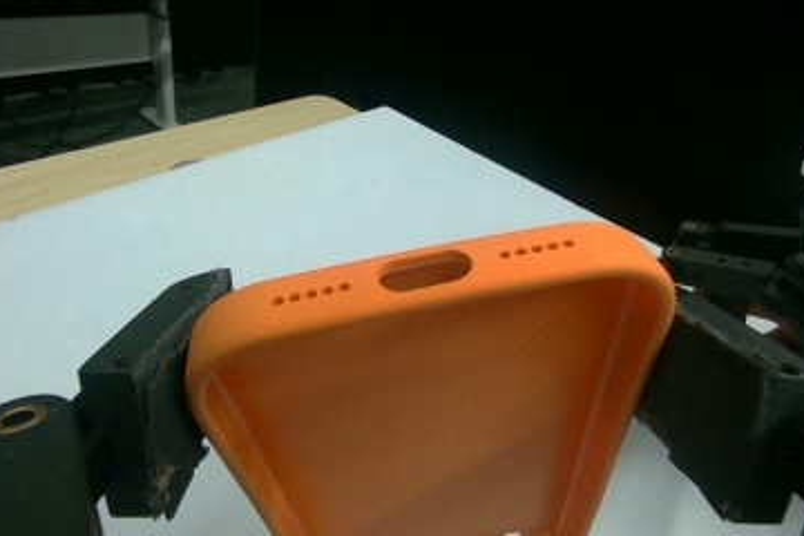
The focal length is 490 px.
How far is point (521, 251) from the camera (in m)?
0.07
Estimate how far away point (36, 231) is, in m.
0.30
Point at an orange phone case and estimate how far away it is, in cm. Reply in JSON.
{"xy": [414, 380], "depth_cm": 8.3}
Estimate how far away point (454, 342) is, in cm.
7.9
